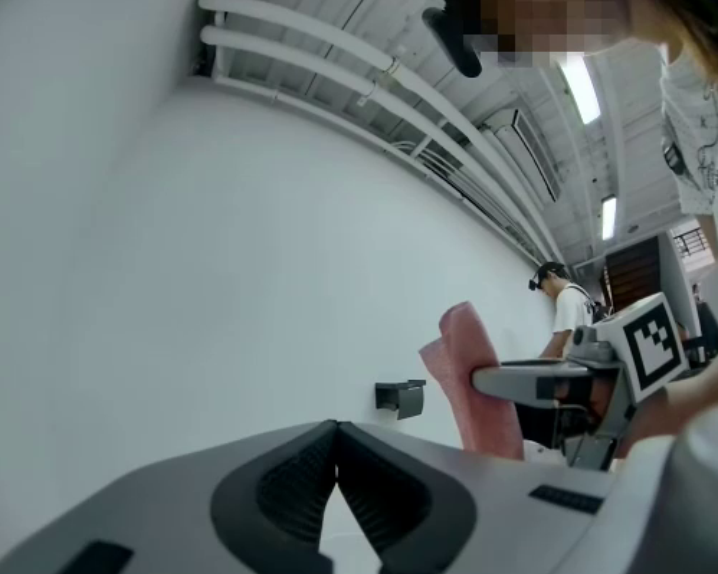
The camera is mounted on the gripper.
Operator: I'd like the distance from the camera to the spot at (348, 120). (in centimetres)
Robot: It's 142.3 centimetres away.
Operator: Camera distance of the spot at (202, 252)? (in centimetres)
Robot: Looks like 57.4 centimetres.
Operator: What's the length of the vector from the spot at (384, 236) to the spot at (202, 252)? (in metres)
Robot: ~0.806 metres
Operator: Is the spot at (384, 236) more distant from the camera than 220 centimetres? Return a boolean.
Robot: False
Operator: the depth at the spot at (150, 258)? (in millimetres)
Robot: Roughly 474 millimetres.
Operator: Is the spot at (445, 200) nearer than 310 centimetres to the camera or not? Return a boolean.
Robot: True
